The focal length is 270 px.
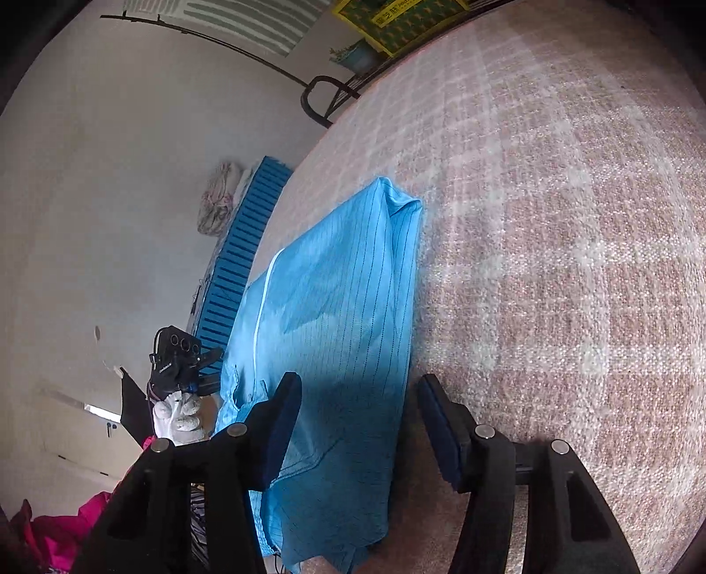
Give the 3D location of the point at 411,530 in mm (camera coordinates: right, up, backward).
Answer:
(28, -111, -96)

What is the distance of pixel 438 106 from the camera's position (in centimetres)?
17.5

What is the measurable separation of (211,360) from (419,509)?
0.365 metres

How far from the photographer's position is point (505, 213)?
11.0 cm

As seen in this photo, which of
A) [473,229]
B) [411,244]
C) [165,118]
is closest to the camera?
[473,229]

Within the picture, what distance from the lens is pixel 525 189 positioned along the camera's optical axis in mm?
103

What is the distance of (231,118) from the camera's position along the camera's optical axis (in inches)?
56.00

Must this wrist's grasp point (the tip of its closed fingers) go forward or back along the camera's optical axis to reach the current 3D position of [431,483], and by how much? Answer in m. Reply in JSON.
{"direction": "back", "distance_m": 0.028}

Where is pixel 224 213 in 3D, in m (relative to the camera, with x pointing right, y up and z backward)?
(-1.085, 0.775, -1.978)

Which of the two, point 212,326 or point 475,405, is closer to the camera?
point 475,405

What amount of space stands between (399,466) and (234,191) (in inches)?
92.10

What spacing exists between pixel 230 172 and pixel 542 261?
2.402m

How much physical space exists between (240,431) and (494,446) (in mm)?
78

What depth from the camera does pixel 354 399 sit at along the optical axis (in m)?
0.133

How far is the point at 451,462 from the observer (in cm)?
6.9

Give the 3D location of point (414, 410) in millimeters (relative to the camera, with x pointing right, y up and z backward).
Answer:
(30, -52, -124)

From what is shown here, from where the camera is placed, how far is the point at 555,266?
0.086m

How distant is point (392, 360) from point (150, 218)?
2784mm

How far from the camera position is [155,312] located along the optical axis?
2.045 metres

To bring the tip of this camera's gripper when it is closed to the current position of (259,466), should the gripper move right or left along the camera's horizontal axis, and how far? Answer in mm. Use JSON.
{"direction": "left", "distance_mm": 29}

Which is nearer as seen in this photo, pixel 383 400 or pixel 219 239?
pixel 383 400

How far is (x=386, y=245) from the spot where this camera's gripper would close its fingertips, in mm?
74

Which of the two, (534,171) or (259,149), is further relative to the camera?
(259,149)

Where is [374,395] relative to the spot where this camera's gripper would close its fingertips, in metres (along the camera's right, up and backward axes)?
(0.009, -0.008, 0.000)

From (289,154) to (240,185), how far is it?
51.5 cm

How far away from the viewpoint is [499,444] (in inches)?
2.54

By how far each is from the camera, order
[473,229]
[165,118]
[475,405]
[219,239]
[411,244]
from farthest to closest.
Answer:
1. [219,239]
2. [165,118]
3. [411,244]
4. [473,229]
5. [475,405]
